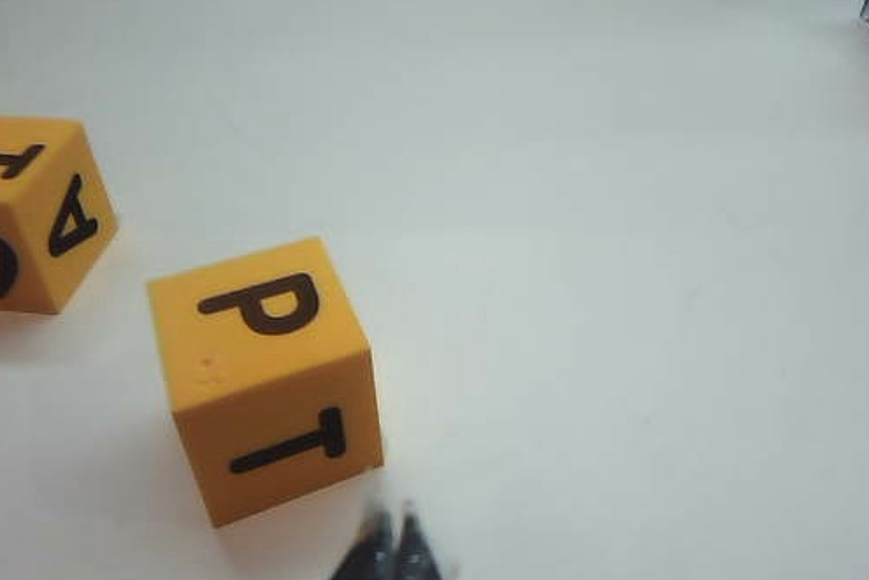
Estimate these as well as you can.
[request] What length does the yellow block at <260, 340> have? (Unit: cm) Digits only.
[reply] 6.9
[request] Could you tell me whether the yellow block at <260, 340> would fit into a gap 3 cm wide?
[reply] no
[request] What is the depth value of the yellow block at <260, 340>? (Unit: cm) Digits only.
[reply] 21.0
